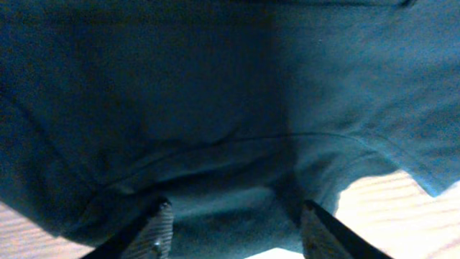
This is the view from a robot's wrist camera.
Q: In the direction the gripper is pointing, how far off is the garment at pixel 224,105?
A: ~0.019 m
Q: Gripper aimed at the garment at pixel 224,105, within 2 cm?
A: no
